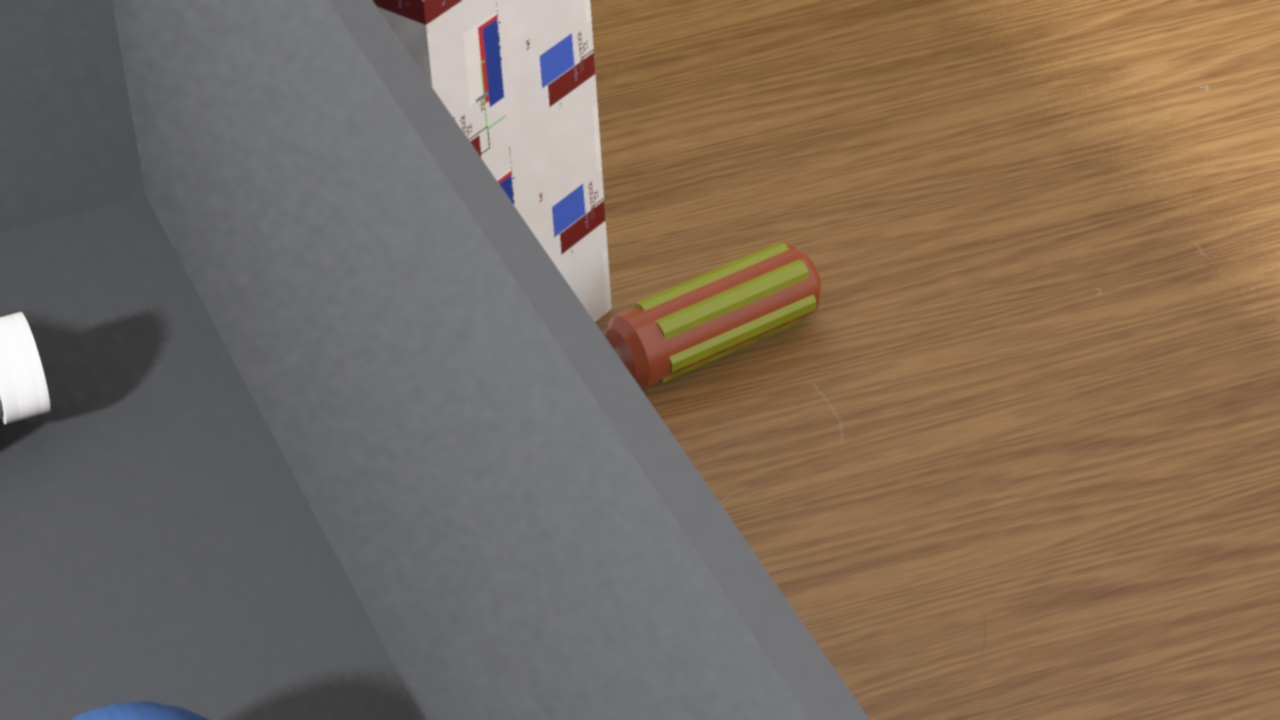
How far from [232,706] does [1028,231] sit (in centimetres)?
30.9

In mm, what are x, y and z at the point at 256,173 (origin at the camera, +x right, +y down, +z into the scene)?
(-102, -49, 863)

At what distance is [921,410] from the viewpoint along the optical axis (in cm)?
95.1

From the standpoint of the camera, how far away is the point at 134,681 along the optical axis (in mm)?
871

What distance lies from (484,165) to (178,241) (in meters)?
0.367

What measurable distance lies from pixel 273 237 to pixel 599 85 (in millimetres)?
256

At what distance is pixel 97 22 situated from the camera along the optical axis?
3.325 feet

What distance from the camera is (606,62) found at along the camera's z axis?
1.111m

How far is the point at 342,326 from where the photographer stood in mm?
811

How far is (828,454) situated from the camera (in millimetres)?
937

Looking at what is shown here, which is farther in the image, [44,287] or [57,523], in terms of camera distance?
[44,287]

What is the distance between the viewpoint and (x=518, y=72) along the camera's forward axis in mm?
914

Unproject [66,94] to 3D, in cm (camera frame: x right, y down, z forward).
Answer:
(-18.0, -8.4, 102.3)

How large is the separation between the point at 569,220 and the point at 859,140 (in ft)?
0.468

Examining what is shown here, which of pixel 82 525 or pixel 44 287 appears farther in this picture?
pixel 44 287

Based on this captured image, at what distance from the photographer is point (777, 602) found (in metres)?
0.558

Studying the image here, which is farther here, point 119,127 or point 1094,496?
point 119,127
